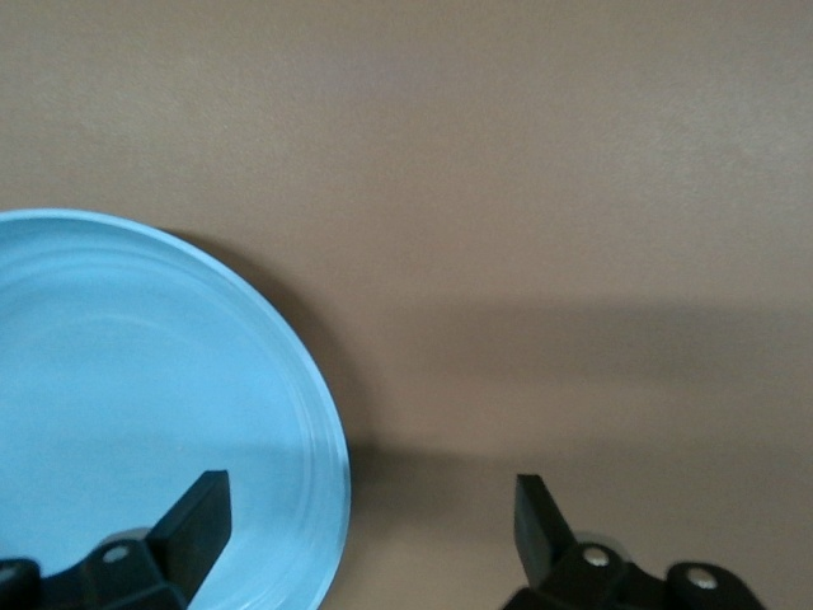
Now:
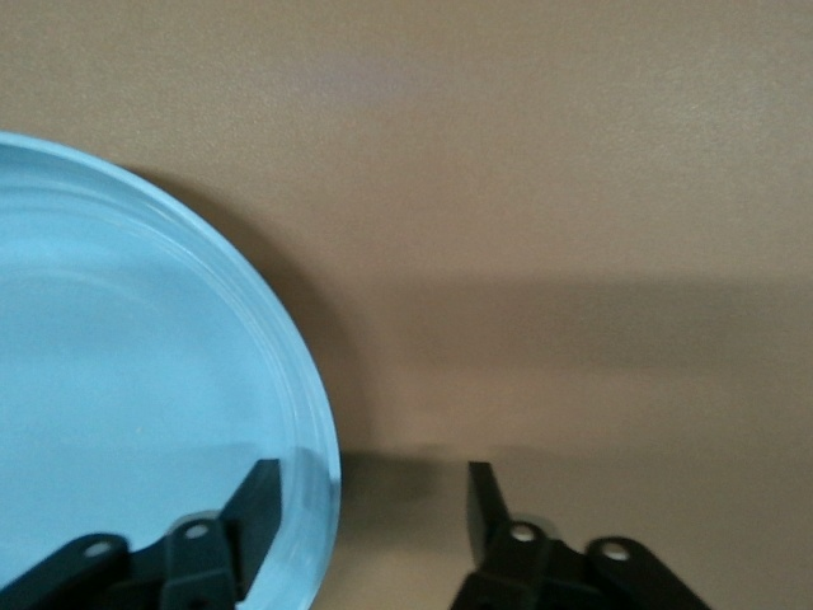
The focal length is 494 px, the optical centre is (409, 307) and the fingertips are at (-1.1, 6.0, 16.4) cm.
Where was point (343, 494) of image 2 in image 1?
[355, 481]
